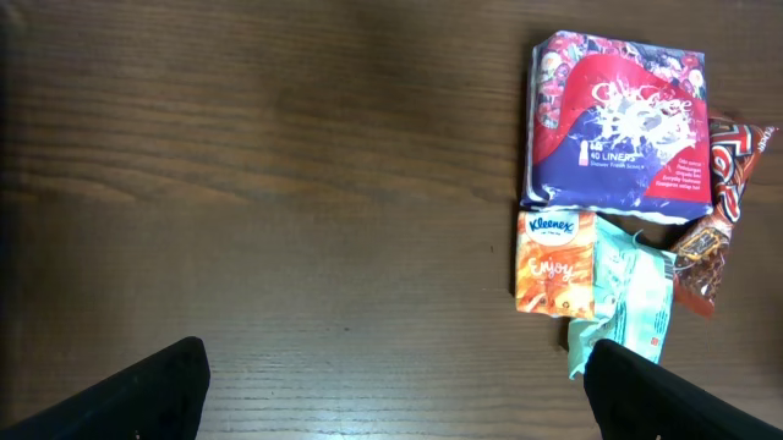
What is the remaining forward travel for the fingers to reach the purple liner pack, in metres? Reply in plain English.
Still 0.195 meters.
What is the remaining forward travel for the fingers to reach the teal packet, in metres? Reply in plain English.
Still 0.171 meters.
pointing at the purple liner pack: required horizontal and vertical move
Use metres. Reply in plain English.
Needs 0.150 meters to the right and 0.012 meters up to point at the purple liner pack.
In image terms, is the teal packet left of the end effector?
no
